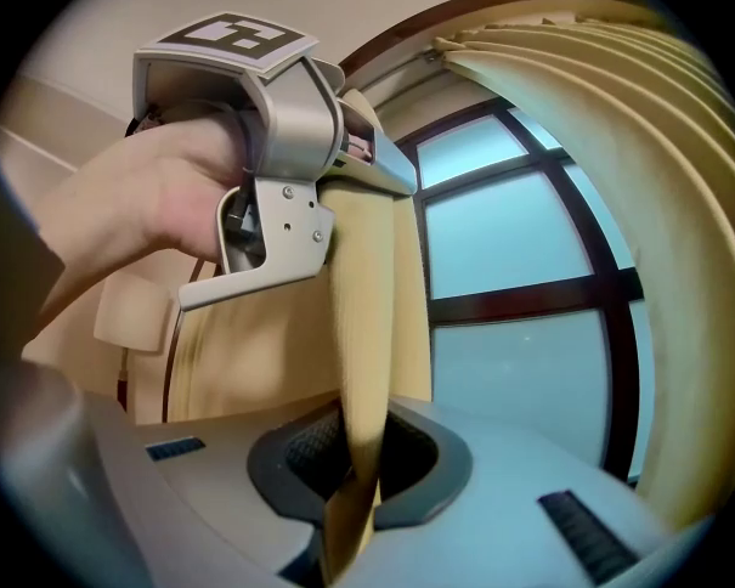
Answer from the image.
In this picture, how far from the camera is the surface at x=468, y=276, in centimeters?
25.9 centimeters
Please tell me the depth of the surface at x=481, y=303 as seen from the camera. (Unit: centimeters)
23.4 centimeters
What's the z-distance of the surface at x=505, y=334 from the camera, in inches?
8.0 inches
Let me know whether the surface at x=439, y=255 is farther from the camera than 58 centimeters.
No
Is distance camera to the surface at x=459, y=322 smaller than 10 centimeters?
No
